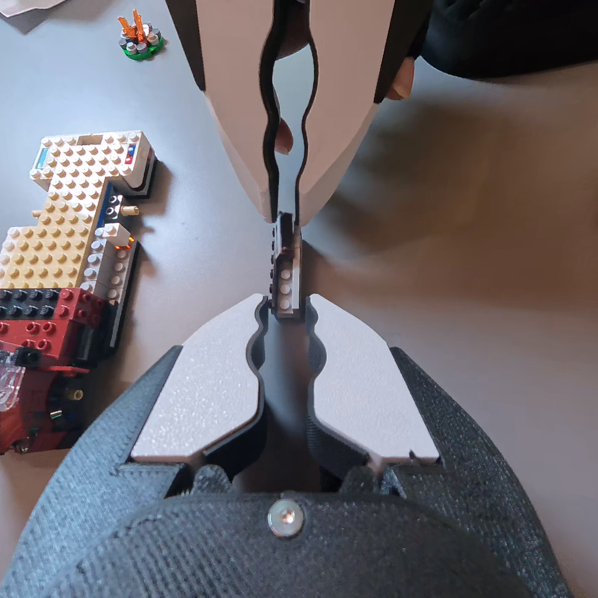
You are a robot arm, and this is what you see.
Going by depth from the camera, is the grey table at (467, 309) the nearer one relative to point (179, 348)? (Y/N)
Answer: N
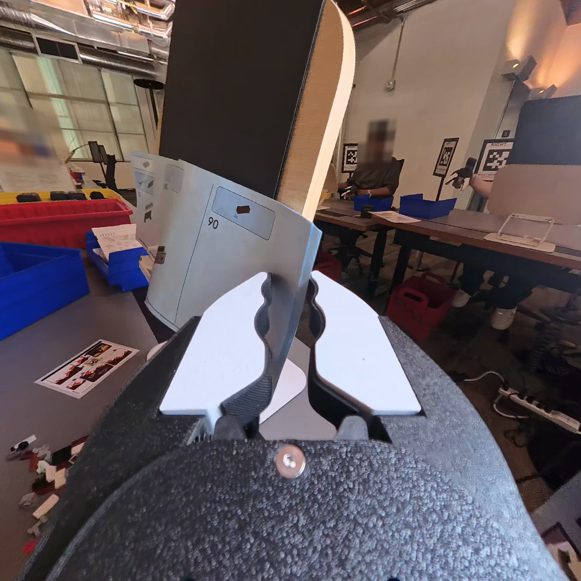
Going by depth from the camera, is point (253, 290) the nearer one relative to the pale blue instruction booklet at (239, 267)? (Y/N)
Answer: Y
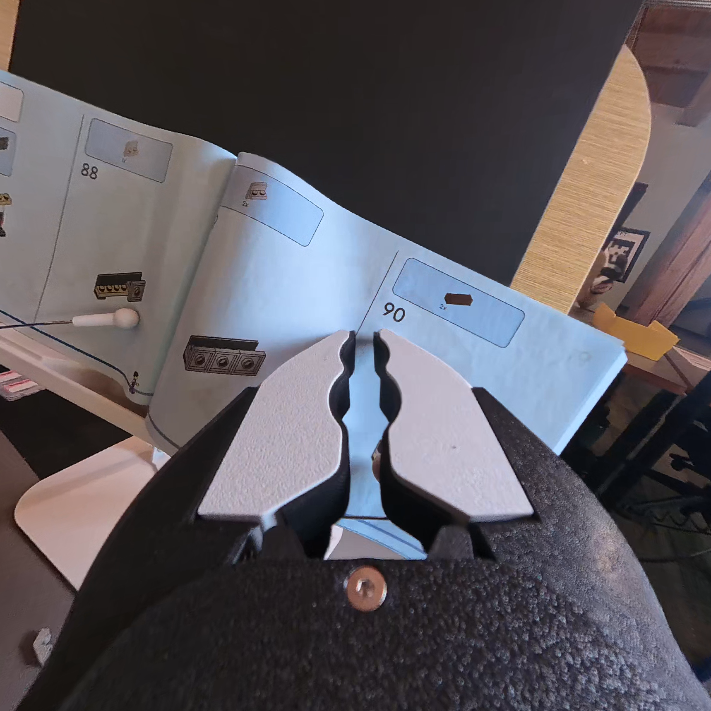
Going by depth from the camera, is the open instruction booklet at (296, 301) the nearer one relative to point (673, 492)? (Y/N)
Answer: Y
